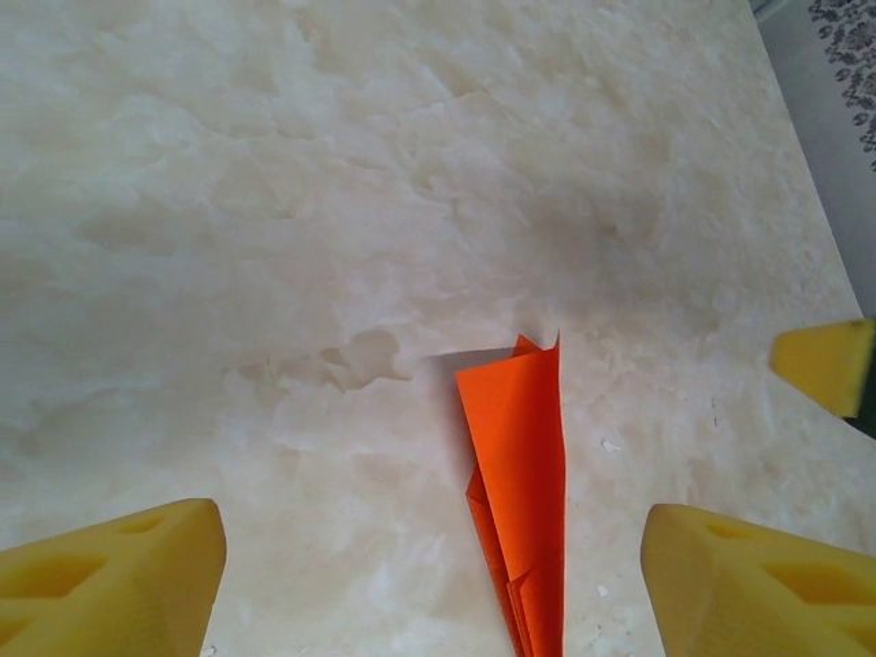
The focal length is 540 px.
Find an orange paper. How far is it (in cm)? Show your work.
Location: (509, 396)
Edge pixels: (470, 501), (565, 495)
Size in pixels = √((565 - 470)² + (501 - 495)²) = 95 px
True size ≈ 4.9 cm
Depth = focal length × true size / size in pixels = 540 × 4.9 / 95 = 27.9 cm
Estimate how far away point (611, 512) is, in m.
0.303
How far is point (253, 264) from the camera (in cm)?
23.5
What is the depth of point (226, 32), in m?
0.261
